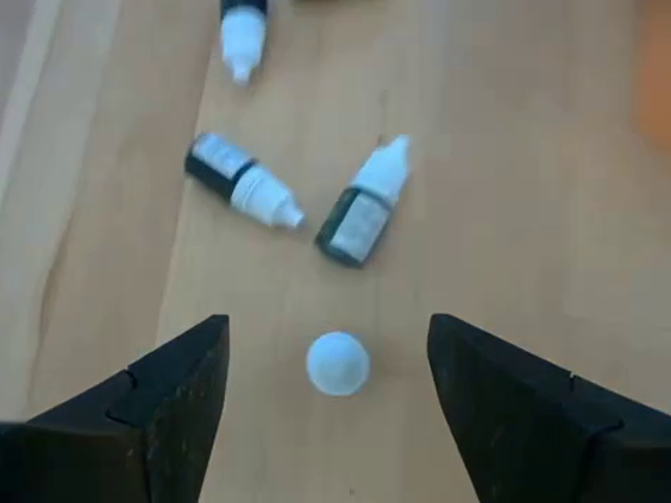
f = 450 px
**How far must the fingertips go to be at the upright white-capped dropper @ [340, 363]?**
1.2 cm

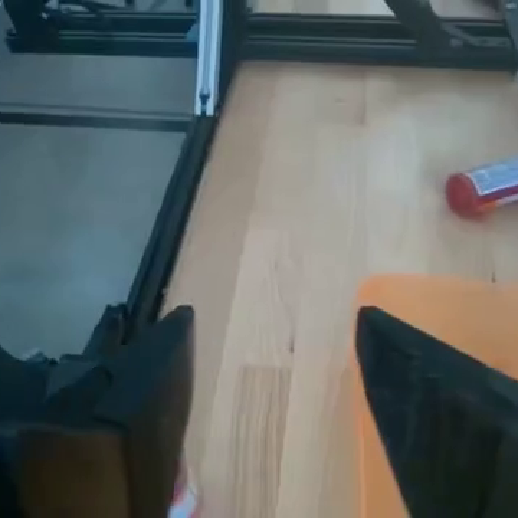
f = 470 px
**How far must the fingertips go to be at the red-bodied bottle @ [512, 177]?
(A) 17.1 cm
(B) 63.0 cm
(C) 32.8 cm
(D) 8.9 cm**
(C) 32.8 cm

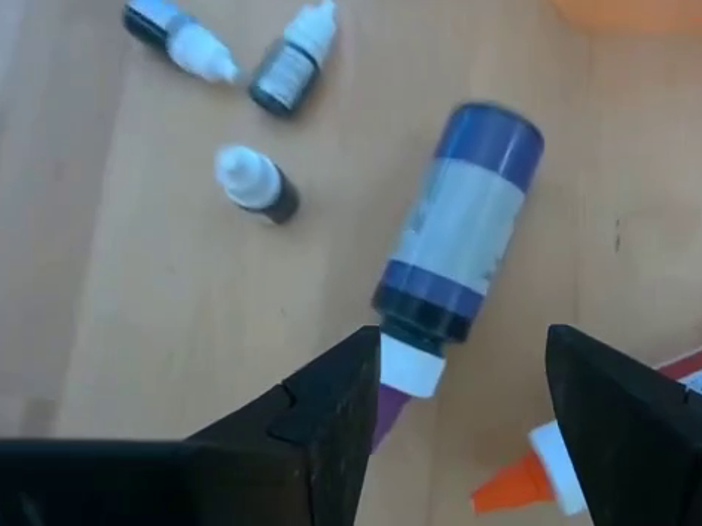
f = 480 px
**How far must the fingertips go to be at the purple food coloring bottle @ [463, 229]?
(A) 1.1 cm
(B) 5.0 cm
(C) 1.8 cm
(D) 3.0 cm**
(B) 5.0 cm

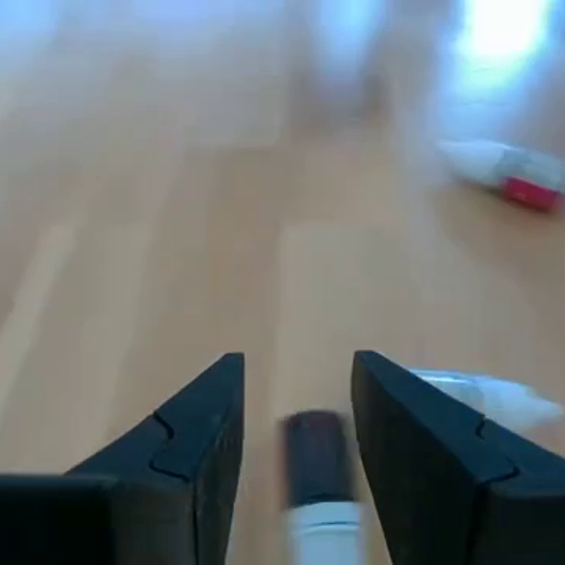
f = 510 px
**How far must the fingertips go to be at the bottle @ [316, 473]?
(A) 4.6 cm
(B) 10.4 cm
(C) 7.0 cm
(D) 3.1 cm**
(D) 3.1 cm

